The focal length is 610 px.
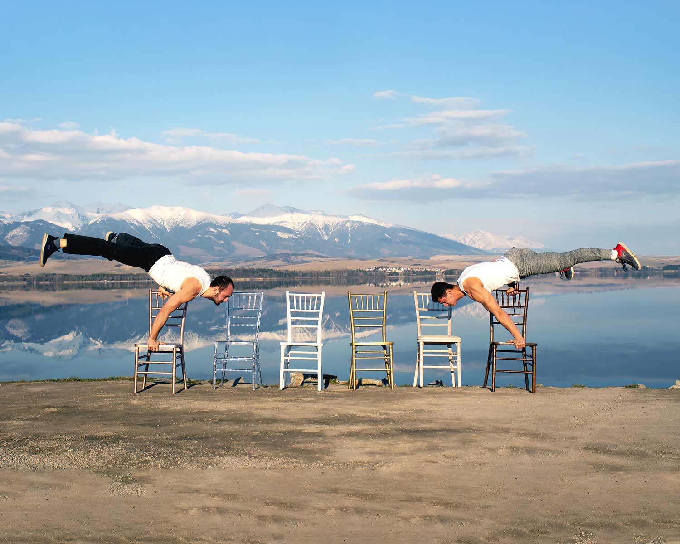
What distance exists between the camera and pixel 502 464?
478 cm

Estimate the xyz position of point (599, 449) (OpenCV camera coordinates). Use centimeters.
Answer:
(220, 150, 517)

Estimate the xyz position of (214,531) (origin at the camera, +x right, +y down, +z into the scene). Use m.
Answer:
(-0.74, 1.54, 3.62)

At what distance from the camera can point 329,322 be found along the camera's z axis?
3369 centimetres

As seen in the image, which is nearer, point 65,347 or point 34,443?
point 34,443

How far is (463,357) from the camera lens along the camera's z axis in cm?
2102

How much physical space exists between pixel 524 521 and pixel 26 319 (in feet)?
134

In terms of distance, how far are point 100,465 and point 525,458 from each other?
338 centimetres

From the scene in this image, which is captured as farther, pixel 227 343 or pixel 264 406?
pixel 227 343

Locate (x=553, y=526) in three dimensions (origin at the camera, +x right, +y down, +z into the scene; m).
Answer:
(1.28, 1.53, 3.66)

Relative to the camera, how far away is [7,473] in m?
4.60

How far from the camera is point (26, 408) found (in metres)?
7.04

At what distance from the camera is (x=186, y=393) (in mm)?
8195

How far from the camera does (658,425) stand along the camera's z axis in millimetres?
5965

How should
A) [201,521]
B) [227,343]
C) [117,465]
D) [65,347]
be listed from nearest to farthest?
1. [201,521]
2. [117,465]
3. [227,343]
4. [65,347]

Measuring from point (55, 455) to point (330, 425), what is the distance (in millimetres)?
2474

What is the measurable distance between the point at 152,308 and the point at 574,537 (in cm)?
781

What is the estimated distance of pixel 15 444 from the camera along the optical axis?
539 cm

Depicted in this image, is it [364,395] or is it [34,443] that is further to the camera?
[364,395]

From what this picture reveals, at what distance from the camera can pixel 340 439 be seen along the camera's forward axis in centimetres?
552

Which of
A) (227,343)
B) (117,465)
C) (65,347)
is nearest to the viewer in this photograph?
(117,465)

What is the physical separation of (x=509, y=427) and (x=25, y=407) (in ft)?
17.9

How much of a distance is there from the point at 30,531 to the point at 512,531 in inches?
112
